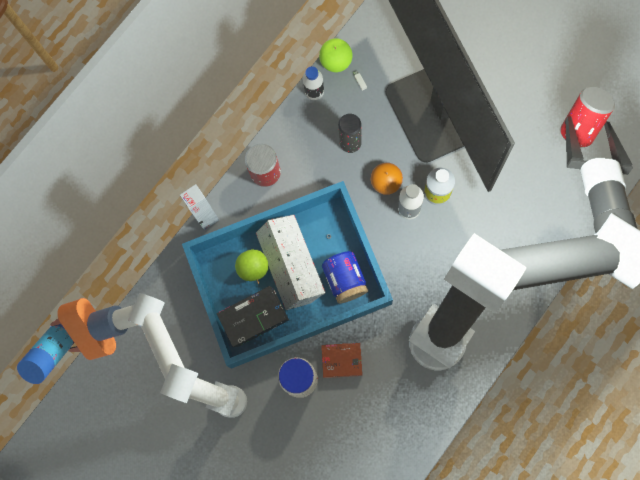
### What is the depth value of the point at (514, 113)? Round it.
About 2.2 meters.

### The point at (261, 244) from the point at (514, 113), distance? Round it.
Just about 0.7 meters.

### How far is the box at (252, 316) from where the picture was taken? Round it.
The camera is 2.0 meters from the box at (252, 316).

